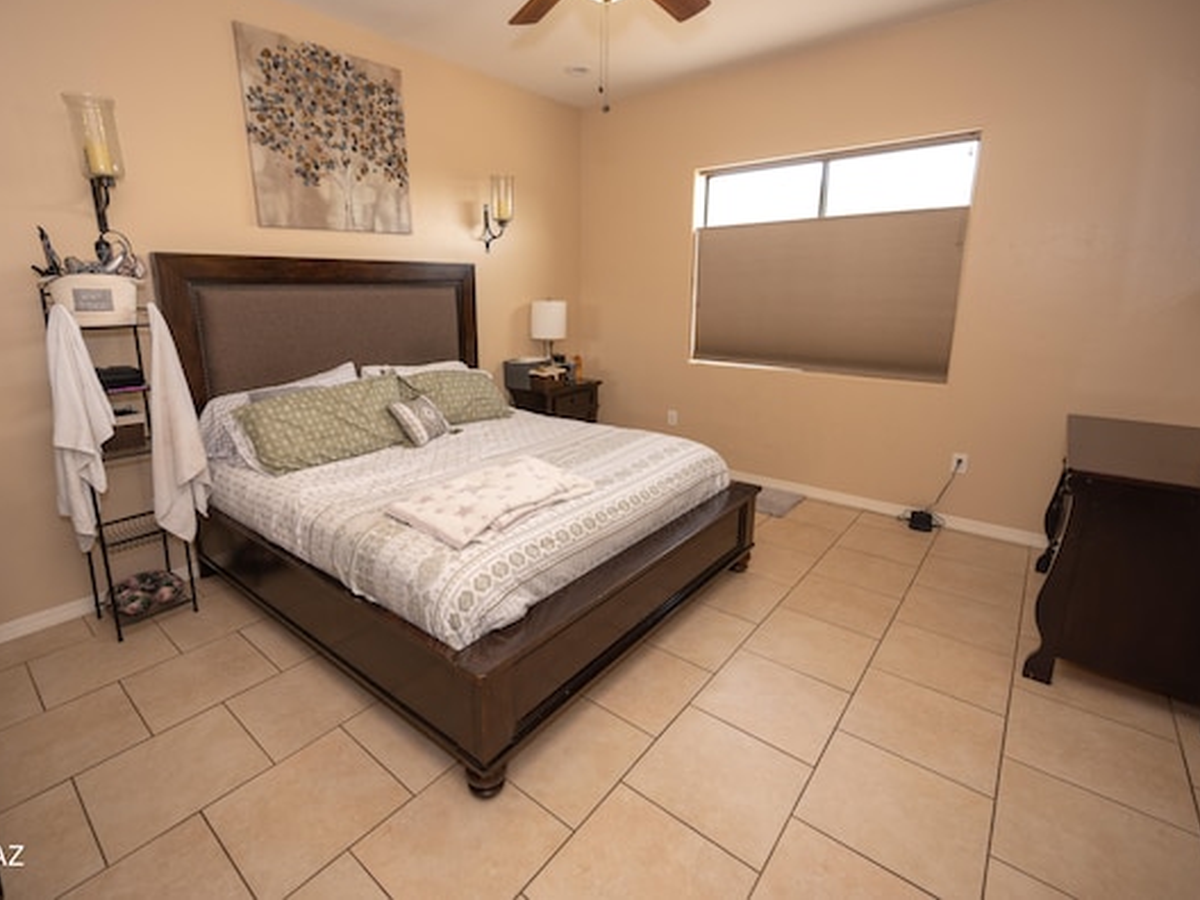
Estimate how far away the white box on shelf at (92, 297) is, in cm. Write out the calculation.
Edge pixels: (48, 300), (138, 300)
Real size ≈ 33.9 cm
Apparent size = 138 − 48 = 90 px
Focal length ≈ 590 px
Depth = focal length × real size / apparent size = 590 × 33.9 / 90 = 222.2 cm
